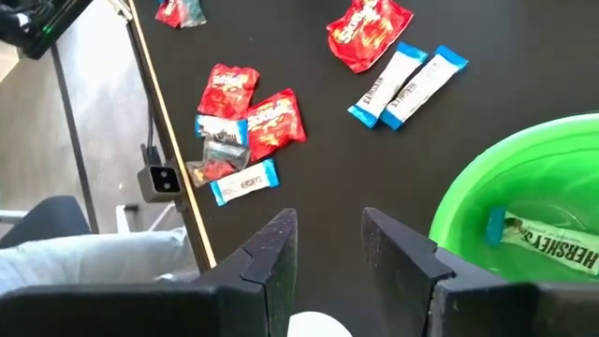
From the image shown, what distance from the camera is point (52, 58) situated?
2181 mm

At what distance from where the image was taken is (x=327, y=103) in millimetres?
363

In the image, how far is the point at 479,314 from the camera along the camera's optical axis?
1.83 inches

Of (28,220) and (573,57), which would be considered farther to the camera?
(28,220)

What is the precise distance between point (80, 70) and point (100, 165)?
0.715m

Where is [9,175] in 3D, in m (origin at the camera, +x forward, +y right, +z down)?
(2.314, -2.279, 0.052)

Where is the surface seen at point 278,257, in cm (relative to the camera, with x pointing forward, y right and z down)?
(6.8, -0.6, 2.0)

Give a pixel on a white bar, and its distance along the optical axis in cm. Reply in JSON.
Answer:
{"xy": [548, 241], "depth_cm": 24.8}

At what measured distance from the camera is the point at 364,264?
330 mm

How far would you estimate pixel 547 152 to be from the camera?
0.617ft

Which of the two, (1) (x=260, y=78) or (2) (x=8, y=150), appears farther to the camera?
(2) (x=8, y=150)

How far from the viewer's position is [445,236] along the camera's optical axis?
180 millimetres

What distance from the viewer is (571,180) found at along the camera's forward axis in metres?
0.238

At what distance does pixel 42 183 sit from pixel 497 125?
274.3 cm

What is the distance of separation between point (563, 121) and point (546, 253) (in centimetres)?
14.4

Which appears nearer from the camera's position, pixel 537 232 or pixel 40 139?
pixel 537 232

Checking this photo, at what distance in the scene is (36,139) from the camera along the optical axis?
2.197 meters

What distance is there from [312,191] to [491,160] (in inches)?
8.48
